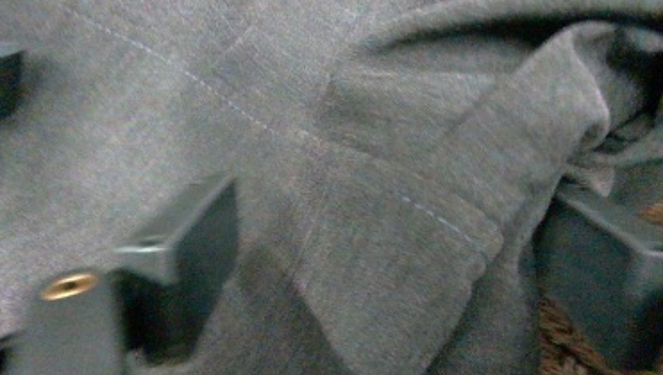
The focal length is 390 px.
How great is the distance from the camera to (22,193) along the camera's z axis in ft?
0.429

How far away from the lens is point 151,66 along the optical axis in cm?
12.6

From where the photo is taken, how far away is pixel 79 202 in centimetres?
12.7

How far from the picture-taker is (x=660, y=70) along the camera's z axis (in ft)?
0.259

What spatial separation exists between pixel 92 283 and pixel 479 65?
3.44 inches

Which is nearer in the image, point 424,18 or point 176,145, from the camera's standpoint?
point 424,18

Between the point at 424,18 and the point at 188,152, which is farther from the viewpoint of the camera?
the point at 188,152

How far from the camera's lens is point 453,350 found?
8.9 cm

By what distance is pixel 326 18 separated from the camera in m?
0.124

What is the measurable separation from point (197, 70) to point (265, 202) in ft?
0.160

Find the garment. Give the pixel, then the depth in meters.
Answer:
(231,79), 0.126 meters

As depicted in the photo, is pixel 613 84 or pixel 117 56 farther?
pixel 117 56

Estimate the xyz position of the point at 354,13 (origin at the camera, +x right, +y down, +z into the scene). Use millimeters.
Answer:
(8, -56, 123)

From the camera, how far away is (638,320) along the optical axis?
64mm

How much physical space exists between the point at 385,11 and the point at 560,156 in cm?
7.3

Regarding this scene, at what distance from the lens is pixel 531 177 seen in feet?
0.249

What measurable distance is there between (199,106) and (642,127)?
119 millimetres

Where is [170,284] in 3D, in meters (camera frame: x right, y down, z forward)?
(-0.027, 0.016, 0.066)
